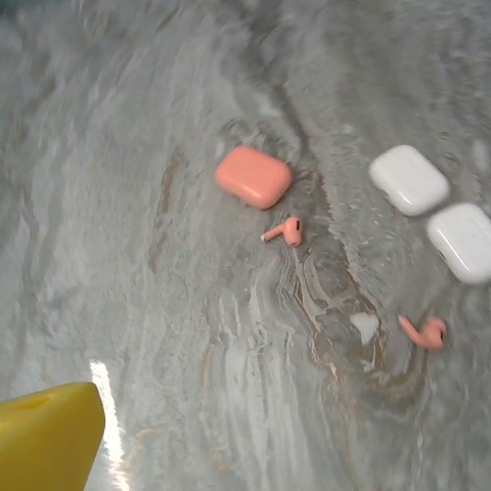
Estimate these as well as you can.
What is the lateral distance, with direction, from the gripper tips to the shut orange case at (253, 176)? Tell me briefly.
3.4 centimetres left, approximately.

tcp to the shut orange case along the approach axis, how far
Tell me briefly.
Roughly 24.0 centimetres.

